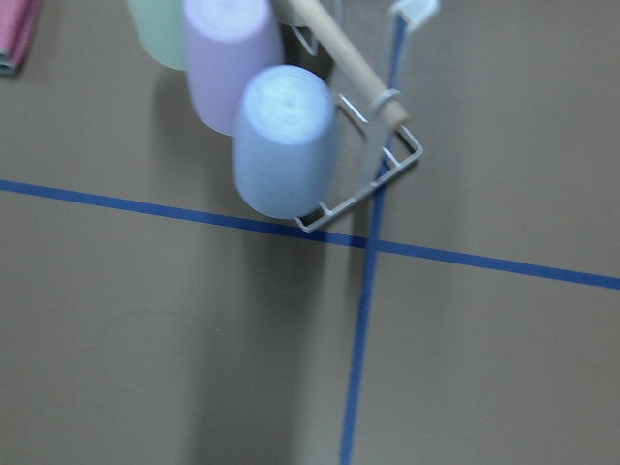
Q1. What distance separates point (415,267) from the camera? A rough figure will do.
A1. 40 cm.

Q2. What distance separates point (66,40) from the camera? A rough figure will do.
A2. 45 cm.

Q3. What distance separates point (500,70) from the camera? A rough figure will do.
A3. 43 cm.

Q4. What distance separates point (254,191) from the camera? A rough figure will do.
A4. 32 cm.

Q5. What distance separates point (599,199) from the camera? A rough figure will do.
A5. 41 cm.

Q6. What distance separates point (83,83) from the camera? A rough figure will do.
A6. 44 cm.

